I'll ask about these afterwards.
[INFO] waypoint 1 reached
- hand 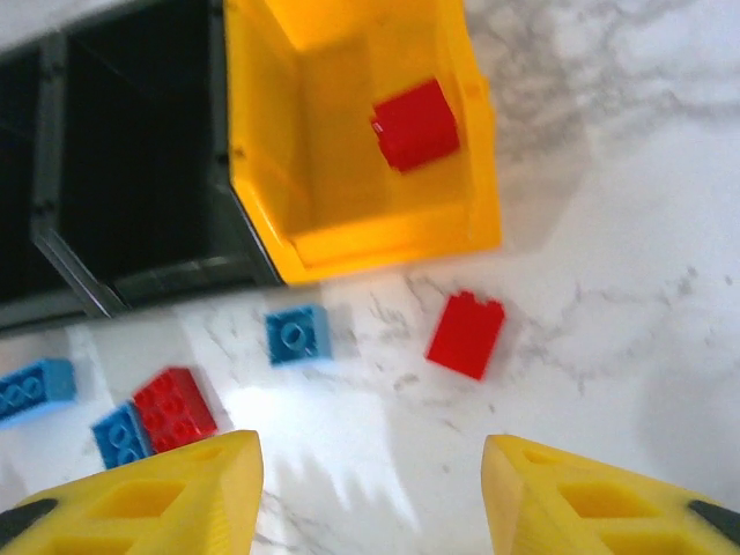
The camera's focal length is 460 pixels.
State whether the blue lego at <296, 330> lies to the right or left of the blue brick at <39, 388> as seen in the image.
Right

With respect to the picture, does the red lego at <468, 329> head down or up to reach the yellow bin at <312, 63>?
Up

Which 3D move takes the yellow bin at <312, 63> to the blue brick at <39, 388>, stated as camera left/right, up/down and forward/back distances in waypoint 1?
Left by 18.4 centimeters, then down by 22.4 centimeters, then back by 1.0 centimeters

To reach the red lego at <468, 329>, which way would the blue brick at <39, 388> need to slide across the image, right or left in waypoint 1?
Right

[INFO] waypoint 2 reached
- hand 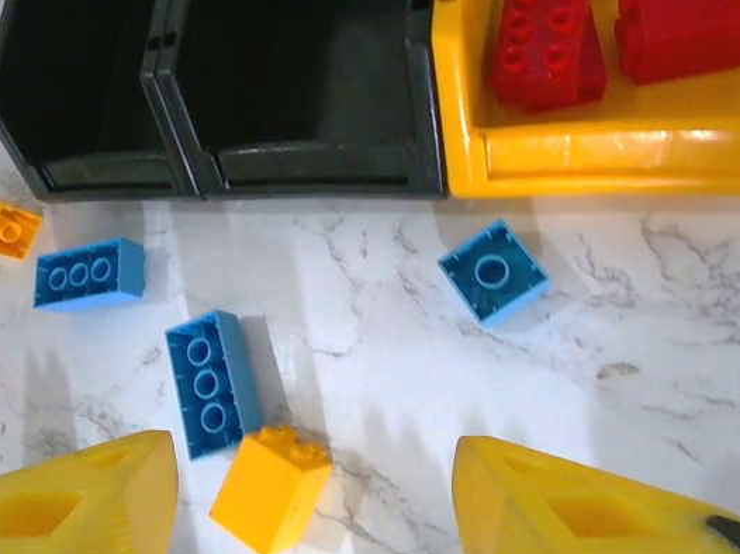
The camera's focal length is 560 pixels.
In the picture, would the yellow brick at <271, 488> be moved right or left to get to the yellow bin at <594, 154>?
Right

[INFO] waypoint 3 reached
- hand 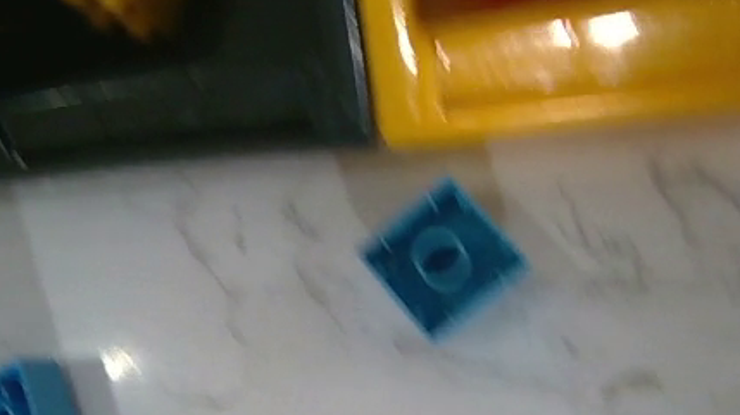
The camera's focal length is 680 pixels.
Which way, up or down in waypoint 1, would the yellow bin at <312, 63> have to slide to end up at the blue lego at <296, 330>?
Down

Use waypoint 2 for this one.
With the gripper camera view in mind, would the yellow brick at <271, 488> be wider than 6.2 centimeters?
No

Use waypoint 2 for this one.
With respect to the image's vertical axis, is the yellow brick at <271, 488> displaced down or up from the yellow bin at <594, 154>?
Down

